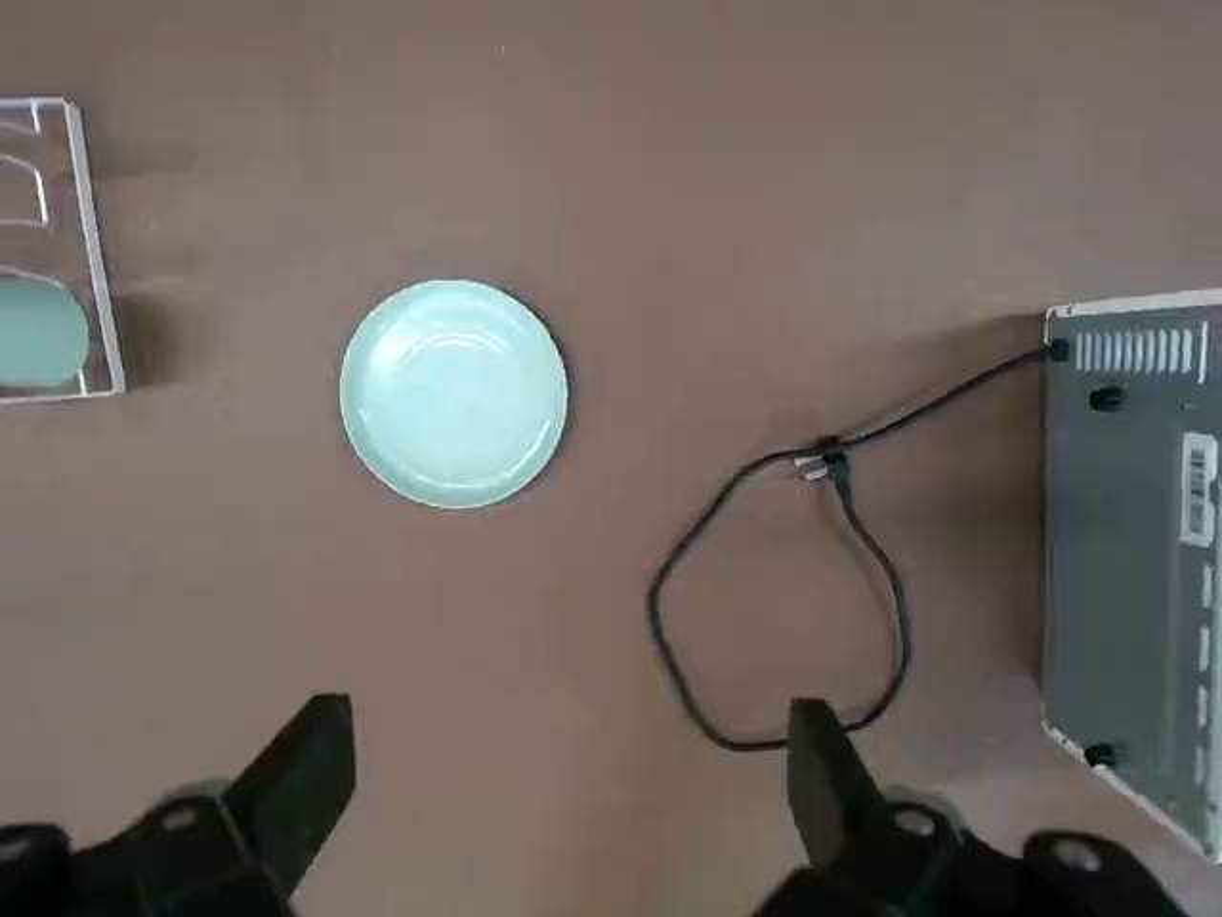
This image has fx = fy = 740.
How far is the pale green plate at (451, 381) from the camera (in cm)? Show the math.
Real span ≈ 18.5 cm
Edge pixels: (453, 281), (453, 507)
Span in pixels = 507 - 281 = 226 px
Distance from the camera = focal length · real span / span in pixels = 740 · 18.5 / 226 = 60.6 cm
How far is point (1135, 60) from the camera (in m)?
0.587
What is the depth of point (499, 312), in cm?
59.9
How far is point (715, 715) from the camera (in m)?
0.667
